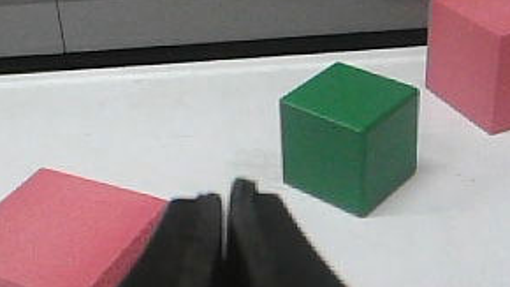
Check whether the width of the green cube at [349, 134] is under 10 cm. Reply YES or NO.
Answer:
YES
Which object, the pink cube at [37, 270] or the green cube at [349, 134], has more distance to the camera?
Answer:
The green cube is further.
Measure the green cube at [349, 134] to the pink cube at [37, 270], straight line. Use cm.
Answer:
It comes to 15.2 cm.
